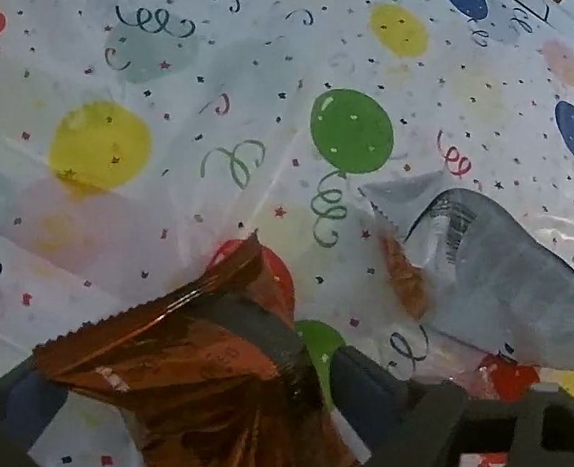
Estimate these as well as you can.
Question: Compute the depth of pixel (33, 288) in camera coordinates. Tell me briefly.
Answer: Approximately 0.168 m.

Question: Compute the depth of pixel (532, 322) in camera coordinates. Tell me briefly.
Answer: Approximately 0.212 m.

Question: Compute the depth of pixel (190, 192) in camera coordinates. Tell me briefly.
Answer: Approximately 0.206 m.

Question: Compute the depth of pixel (261, 43) in camera coordinates. Tell me briefly.
Answer: Approximately 0.257 m.

Question: Compute the depth of pixel (468, 96) in camera coordinates. Tell me briefly.
Answer: Approximately 0.291 m.

Question: Compute the depth of pixel (372, 118) in camera coordinates. Tell me briefly.
Answer: Approximately 0.257 m.

